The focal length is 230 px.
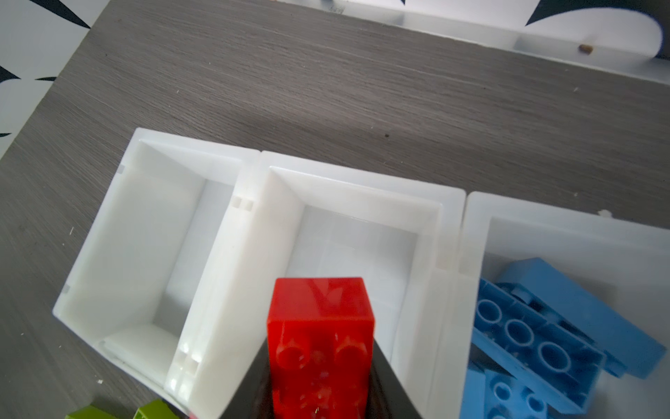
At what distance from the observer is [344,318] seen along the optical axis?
6.8cm

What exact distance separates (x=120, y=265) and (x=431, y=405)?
23.3 cm

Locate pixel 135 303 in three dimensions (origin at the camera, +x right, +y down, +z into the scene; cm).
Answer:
(-16.7, 7.8, 21.1)

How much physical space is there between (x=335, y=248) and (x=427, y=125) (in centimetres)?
13.4

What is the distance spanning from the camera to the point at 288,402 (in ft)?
0.228

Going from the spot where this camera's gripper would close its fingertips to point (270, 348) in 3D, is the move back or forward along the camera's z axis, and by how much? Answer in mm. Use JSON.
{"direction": "back", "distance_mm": 26}

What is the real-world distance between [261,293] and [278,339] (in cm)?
10.9

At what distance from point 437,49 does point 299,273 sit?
0.246 meters

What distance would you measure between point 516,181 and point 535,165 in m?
0.019

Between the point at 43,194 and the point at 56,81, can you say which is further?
the point at 56,81

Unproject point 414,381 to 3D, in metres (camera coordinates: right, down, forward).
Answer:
(0.040, 0.068, 0.100)

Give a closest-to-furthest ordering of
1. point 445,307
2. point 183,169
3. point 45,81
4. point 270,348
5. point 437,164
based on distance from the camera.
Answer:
1. point 270,348
2. point 445,307
3. point 437,164
4. point 183,169
5. point 45,81

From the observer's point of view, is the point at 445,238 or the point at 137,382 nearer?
the point at 445,238

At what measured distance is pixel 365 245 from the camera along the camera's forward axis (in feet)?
0.637

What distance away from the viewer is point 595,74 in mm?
195

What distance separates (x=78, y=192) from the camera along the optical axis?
1.021 ft

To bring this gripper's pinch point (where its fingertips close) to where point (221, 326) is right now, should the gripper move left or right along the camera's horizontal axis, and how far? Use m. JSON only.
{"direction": "left", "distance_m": 0.056}

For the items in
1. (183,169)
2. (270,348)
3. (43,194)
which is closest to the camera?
(270,348)

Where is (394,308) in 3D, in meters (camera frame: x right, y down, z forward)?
(0.055, 0.068, 0.177)

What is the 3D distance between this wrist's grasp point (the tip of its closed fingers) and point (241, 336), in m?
0.086

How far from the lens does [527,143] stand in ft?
0.621

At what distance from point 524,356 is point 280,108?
27.3 centimetres

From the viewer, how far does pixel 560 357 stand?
12.3 cm

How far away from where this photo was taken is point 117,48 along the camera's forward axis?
1.225ft

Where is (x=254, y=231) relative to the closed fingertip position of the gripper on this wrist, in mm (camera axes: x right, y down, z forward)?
(-40, -39, 50)

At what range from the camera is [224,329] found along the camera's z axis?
0.137 m

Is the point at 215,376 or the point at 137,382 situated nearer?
the point at 215,376
